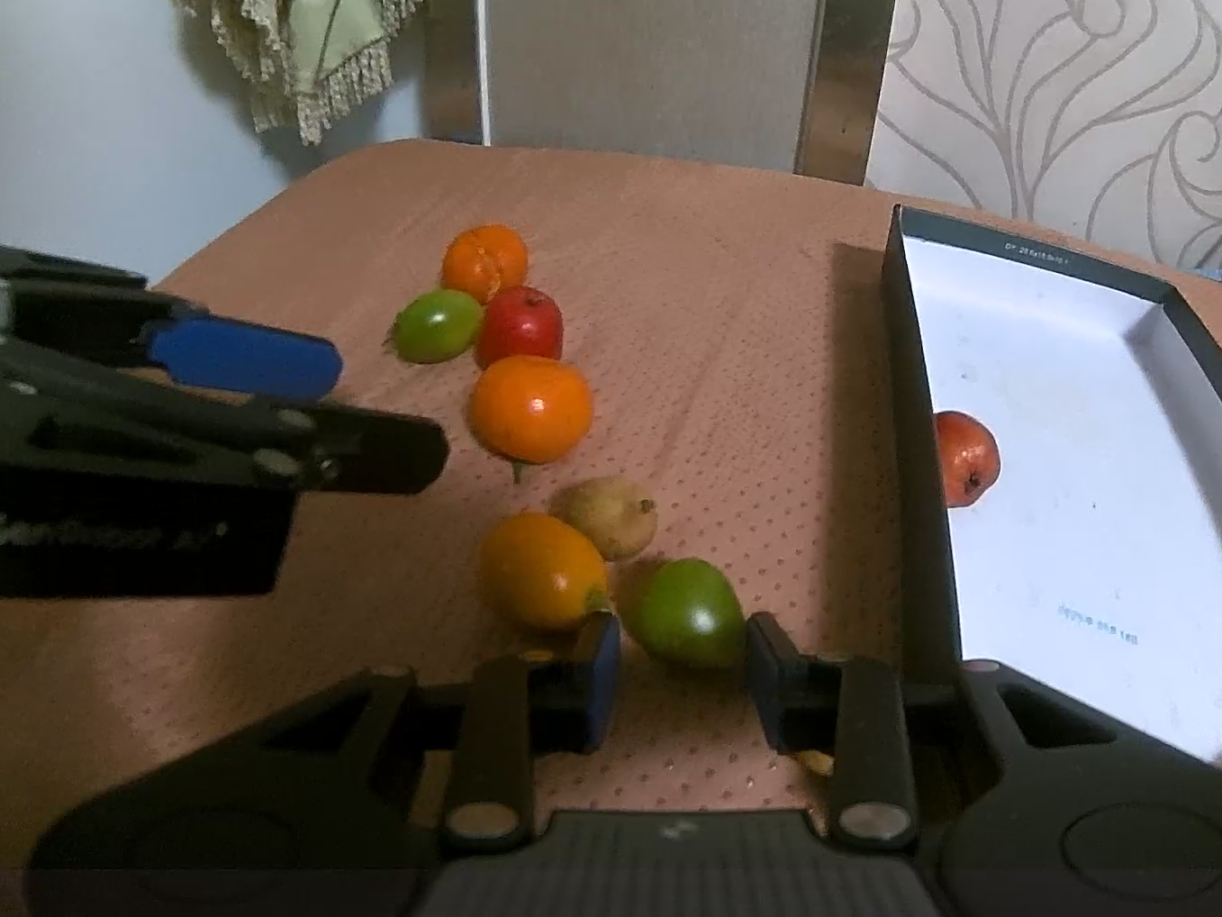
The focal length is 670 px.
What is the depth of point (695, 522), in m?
0.207
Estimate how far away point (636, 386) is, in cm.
25.4
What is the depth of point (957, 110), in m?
0.489
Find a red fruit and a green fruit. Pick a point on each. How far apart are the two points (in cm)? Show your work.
Red fruit: at (522, 319), depth ≈ 23.5 cm
Green fruit: at (437, 327), depth ≈ 24.6 cm
Gap across the image ≈ 3.8 cm
Depth gap = 24.6 - 23.5 = 1.1 cm
Distance = √(gap across the image² + depth gap²) = √(3.8² + 1.1²) = 4.0 cm
